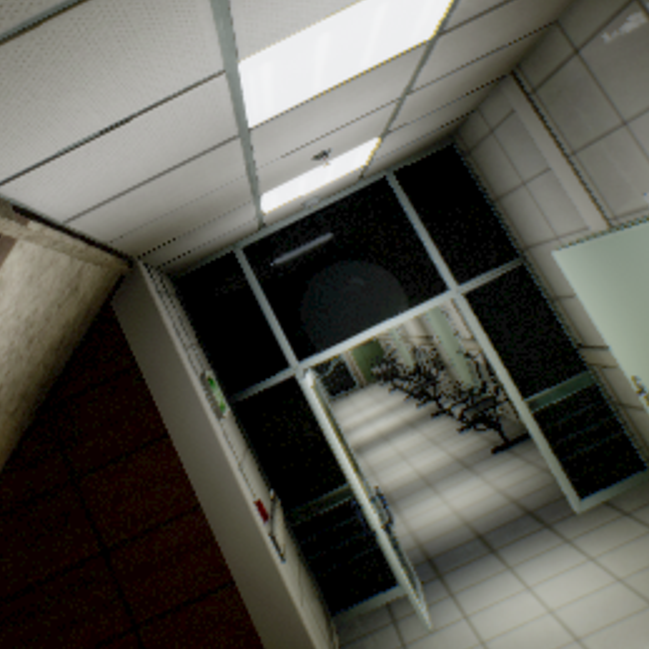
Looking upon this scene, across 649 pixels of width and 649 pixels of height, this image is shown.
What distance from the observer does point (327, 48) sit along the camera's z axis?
309 centimetres

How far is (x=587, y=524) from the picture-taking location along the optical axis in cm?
750

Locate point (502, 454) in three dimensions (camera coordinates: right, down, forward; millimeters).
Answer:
(1941, 1373, 10677)

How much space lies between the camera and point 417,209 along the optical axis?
778 cm

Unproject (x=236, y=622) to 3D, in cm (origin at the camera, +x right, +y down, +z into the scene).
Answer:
(-64, 186, 572)

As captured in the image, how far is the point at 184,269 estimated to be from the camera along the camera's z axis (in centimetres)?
762

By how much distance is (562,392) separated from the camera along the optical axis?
25.7 feet

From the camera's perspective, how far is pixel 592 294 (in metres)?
6.24

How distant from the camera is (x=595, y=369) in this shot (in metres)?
7.82

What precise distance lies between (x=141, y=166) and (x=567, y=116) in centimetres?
320

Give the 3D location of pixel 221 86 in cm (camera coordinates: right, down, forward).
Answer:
(-38, -89, 288)

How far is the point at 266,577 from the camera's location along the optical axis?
570cm

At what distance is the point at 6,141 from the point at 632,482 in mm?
6745

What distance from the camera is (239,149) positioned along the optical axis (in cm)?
399

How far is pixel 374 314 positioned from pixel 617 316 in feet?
7.35
